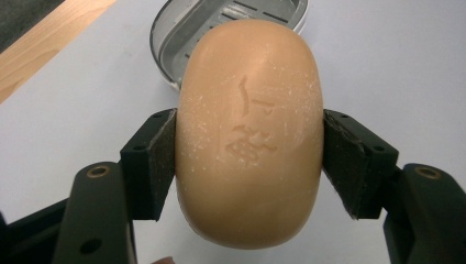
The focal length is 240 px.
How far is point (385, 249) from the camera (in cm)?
18.8
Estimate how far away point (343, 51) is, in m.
0.228
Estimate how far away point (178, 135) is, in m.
0.091
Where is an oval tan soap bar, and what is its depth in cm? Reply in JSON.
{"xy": [250, 124], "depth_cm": 8.0}
